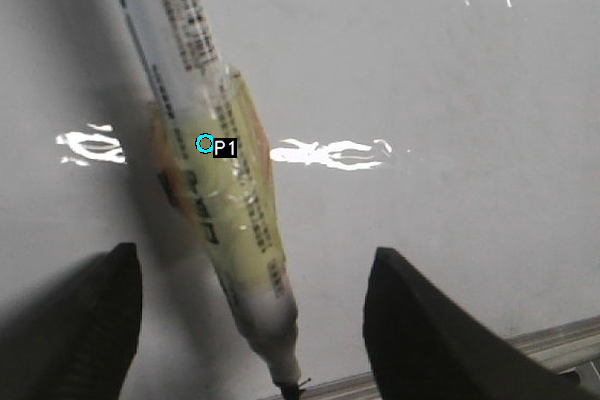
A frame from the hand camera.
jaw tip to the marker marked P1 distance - 3.4cm.
